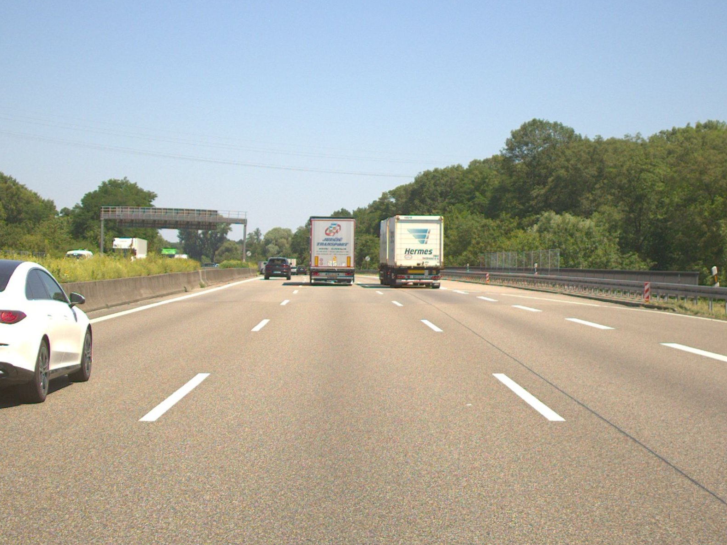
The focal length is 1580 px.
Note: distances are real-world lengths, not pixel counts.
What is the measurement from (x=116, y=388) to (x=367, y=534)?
9.77 metres

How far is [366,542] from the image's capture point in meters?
8.59

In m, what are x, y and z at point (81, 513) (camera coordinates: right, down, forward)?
(-1.67, 1.42, 9.38)

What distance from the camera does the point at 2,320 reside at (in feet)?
45.8

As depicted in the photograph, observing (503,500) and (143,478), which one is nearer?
(503,500)

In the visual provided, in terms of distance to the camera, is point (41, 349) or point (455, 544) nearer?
point (455, 544)

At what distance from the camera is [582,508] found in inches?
380

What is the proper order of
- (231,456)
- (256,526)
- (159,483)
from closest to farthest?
(256,526) < (159,483) < (231,456)

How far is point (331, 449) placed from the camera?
491 inches

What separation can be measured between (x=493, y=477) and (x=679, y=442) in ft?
9.51

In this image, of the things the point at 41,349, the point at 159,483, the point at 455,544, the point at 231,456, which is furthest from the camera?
the point at 41,349

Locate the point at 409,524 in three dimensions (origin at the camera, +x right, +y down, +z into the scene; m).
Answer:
(0.26, 1.43, 9.04)

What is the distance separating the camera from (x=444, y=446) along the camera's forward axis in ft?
42.0

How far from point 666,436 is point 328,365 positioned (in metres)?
9.08

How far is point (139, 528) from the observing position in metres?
8.80

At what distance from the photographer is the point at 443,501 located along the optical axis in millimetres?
9936

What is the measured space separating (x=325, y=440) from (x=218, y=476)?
2247 millimetres

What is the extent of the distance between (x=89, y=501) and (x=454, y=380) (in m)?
10.2

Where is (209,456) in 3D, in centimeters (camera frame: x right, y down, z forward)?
(-117, 140, 1211)

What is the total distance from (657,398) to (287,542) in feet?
31.4

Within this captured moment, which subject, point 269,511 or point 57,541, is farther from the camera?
point 269,511

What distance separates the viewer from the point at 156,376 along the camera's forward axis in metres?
20.1

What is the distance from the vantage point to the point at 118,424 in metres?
14.4
